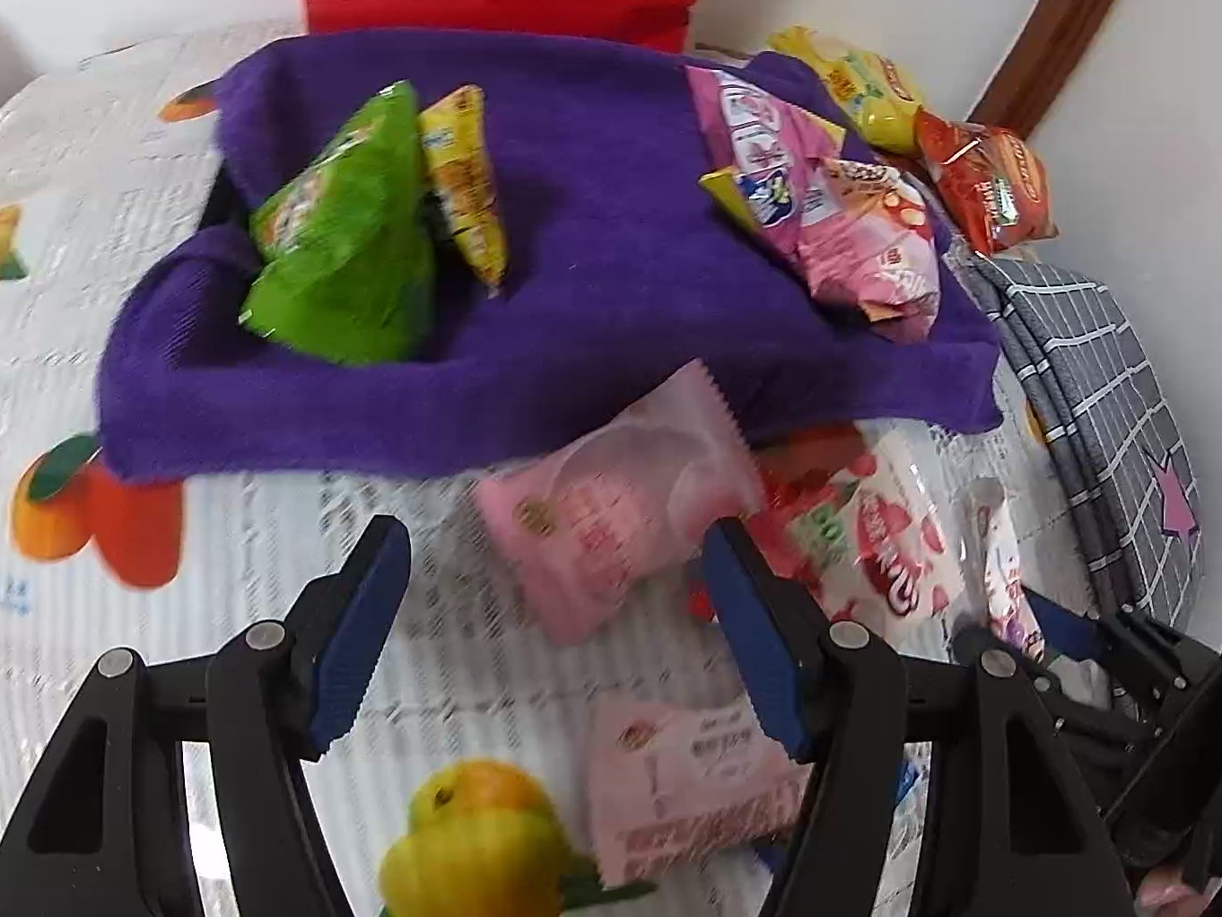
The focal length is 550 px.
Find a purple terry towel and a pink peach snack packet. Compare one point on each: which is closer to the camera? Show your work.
Purple terry towel: at (627, 282), depth: about 21.4 cm
Pink peach snack packet: at (622, 504), depth: about 14.6 cm
Compare the depths: 14.6 < 21.4
Answer: pink peach snack packet
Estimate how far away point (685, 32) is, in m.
0.281
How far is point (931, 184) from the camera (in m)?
0.354
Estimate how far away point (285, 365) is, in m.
0.135
